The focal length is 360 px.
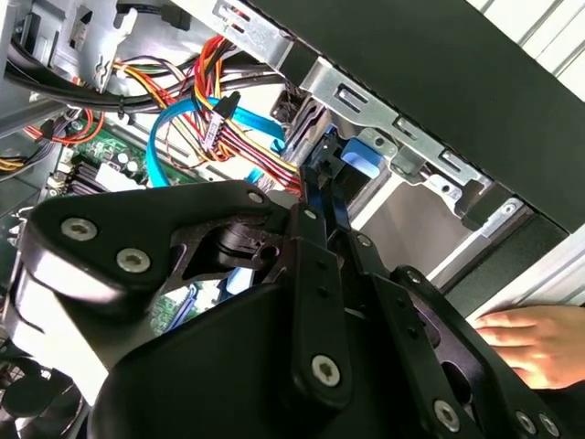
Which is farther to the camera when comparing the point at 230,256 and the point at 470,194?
the point at 470,194

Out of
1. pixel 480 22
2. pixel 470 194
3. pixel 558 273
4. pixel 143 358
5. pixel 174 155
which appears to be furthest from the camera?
pixel 558 273

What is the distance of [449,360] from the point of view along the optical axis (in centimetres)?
10.0

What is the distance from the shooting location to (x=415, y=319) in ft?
0.298

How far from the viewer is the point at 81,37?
0.713ft

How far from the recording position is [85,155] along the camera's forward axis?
0.301 m

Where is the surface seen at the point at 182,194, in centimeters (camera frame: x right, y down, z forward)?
(-2.9, -0.6, 9.5)

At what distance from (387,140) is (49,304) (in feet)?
0.394

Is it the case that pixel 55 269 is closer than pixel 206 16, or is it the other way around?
pixel 55 269

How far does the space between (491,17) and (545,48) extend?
0.159ft

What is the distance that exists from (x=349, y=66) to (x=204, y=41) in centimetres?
19.1

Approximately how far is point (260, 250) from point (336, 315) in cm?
4.2

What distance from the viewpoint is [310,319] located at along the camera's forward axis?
0.241 ft

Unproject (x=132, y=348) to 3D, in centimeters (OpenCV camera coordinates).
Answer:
(-3.0, 2.5, 6.8)

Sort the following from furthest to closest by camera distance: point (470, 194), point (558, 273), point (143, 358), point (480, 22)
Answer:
point (558, 273)
point (470, 194)
point (480, 22)
point (143, 358)

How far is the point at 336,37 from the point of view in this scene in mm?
112

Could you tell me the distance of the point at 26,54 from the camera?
0.174 meters

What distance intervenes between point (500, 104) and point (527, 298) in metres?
0.341

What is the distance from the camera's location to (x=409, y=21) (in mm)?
109

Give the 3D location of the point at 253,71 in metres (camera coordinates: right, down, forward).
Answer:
(-0.022, -0.085, 0.211)

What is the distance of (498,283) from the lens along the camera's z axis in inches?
6.10

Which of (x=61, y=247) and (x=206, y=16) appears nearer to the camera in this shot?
(x=61, y=247)

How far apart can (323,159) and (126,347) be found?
111 mm
